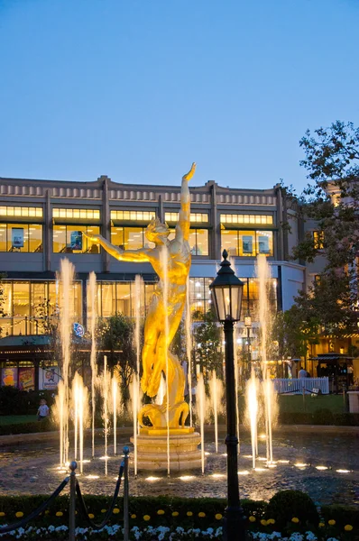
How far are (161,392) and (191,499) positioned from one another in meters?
8.15

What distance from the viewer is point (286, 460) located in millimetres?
16719

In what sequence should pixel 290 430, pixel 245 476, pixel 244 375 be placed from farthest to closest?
pixel 244 375 > pixel 290 430 > pixel 245 476

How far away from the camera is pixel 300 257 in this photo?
2602 cm

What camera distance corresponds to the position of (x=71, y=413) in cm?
2841

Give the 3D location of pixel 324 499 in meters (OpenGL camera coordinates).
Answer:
(2.23, -3.52, -12.11)

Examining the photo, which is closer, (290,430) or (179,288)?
(179,288)

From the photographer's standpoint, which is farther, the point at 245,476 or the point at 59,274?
the point at 59,274

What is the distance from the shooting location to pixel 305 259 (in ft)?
87.7

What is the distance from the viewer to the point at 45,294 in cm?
6025

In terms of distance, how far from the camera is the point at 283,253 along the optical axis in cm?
6725

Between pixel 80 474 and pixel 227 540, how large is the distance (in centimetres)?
686

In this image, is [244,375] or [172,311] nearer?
[172,311]

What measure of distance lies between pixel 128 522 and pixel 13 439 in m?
13.0

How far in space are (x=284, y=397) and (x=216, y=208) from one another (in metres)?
28.9

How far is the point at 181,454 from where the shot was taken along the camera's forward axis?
51.1 feet

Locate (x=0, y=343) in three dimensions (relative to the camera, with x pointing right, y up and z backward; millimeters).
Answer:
(-9360, -3796, -41156)

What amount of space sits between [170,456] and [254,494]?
3.25 m

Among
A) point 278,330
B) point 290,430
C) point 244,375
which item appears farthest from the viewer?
point 278,330

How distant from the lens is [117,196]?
2525 inches

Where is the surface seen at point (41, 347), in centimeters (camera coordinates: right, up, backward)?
(-762, -424, -4331)

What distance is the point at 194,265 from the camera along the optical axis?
212 feet

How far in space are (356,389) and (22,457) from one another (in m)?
20.1
